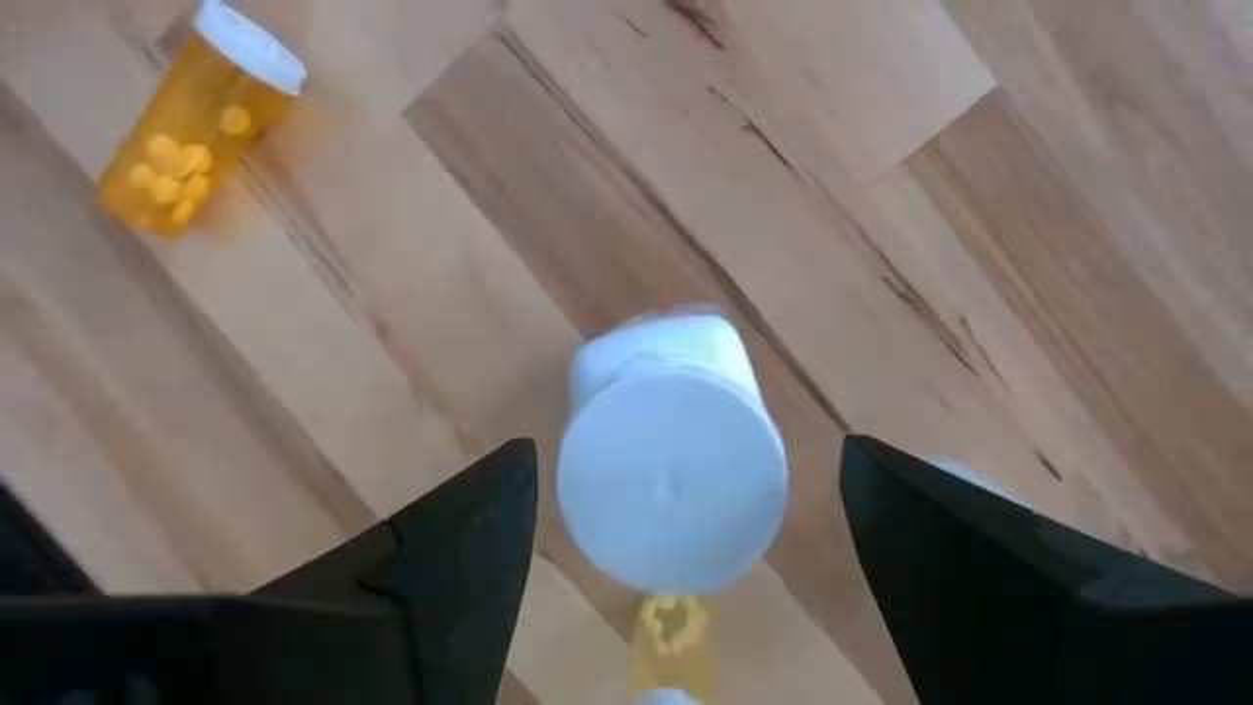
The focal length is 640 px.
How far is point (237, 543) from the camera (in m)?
0.203
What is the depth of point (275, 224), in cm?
18.9
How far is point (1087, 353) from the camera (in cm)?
17.5
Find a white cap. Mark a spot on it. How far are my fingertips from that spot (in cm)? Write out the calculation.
Where the fingertips would meet: pixel (701, 462), depth: about 10.9 cm
White cap: pixel (672, 463), depth: about 10.5 cm
Ahead = object depth - fingertip depth = 10.5 - 10.9 = -0.4 cm
Right of the fingertips: about -0.5 cm
Down from the fingertips: about 0.0 cm
Straight-line distance = sqrt(ahead^2 + right^2 + down^2) = sqrt((-0.4)^2 + (-0.5)^2 + 0.0^2) = 0.6 cm
